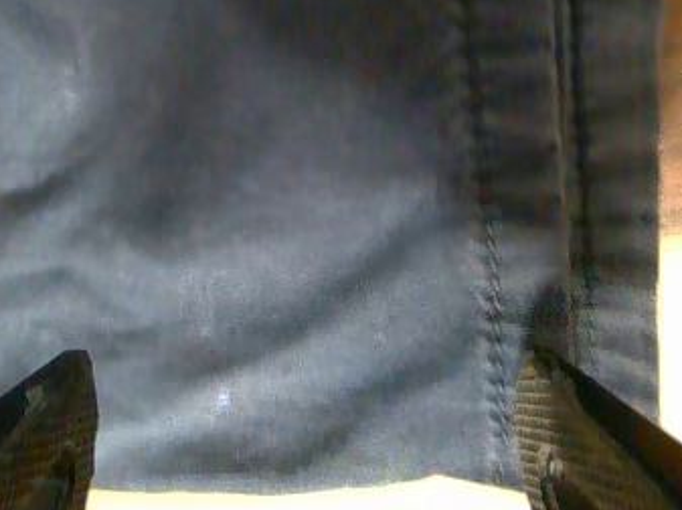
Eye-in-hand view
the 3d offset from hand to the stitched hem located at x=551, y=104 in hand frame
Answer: right: 3.6 cm, up: 4.0 cm, forward: 1.7 cm
